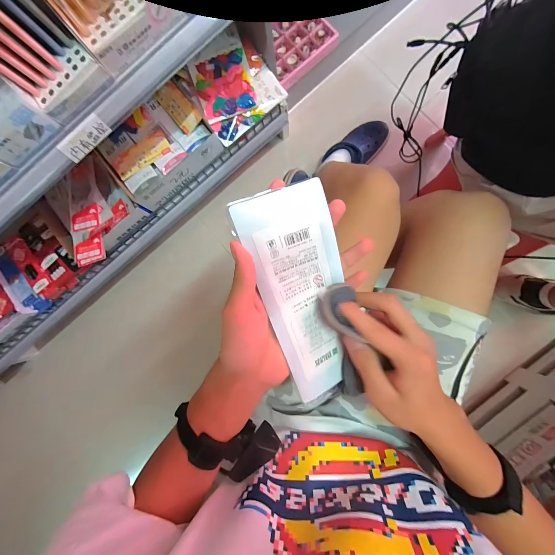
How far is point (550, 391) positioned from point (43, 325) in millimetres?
1440

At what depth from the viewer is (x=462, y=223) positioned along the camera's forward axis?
0.37 meters

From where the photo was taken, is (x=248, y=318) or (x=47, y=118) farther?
(x=47, y=118)

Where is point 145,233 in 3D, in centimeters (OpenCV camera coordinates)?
(-39.5, -13.1, 78.0)

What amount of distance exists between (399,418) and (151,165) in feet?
2.43

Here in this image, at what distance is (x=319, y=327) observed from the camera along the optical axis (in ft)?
0.87

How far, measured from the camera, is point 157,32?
436 mm

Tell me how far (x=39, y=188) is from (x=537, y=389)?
1276mm

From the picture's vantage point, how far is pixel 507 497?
25.4cm

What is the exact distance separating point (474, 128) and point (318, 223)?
1.370 feet

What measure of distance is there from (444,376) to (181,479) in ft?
1.17

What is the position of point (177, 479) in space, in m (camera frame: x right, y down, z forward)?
(-0.107, 0.216, 0.278)

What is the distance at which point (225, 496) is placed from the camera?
0.28 meters

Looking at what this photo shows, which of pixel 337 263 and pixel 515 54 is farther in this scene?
pixel 515 54

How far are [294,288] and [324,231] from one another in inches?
2.34

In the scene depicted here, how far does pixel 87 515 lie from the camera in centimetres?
24.7

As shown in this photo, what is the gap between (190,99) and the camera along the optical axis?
665 mm

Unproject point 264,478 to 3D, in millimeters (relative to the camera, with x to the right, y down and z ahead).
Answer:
(-15, 225, 293)

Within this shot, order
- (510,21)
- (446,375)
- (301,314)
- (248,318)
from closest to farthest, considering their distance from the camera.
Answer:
1. (248,318)
2. (301,314)
3. (446,375)
4. (510,21)

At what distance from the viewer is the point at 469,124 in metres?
0.45

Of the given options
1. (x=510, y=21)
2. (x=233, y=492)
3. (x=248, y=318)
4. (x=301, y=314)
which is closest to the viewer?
(x=248, y=318)

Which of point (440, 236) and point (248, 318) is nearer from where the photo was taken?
point (248, 318)

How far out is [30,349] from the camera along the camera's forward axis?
0.84 meters
